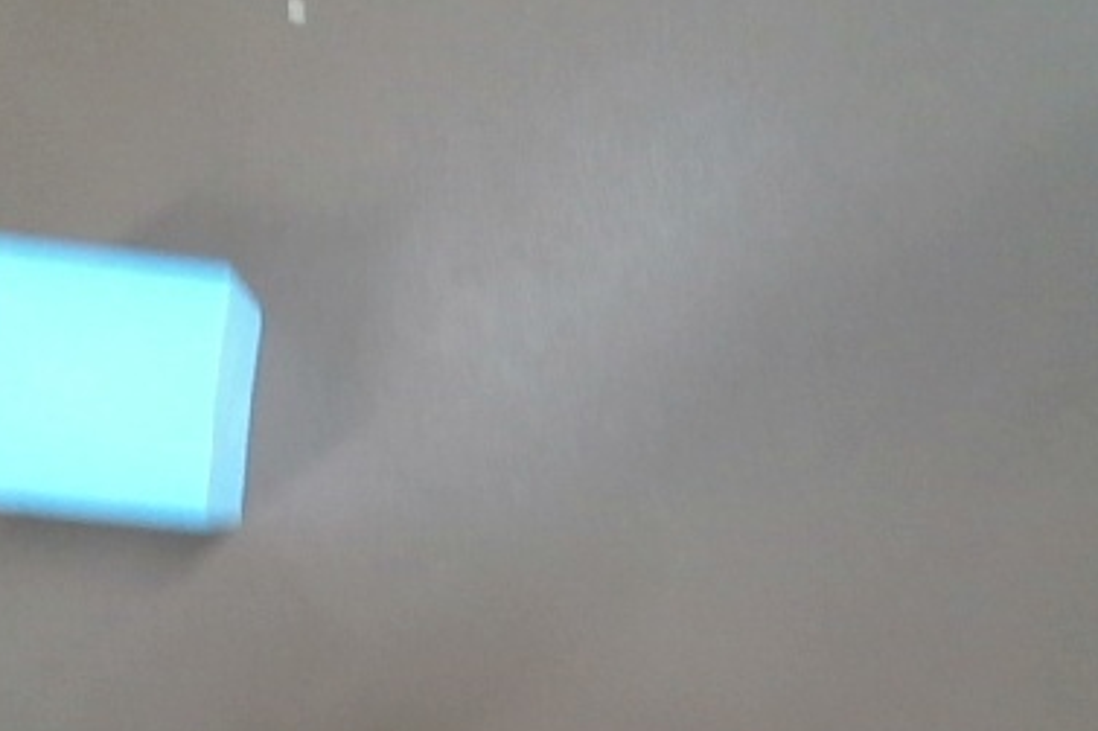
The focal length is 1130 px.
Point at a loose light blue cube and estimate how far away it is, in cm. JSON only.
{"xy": [103, 382], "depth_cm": 26.8}
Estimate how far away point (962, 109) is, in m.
0.341
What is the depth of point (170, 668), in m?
0.327
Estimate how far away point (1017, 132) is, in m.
0.342
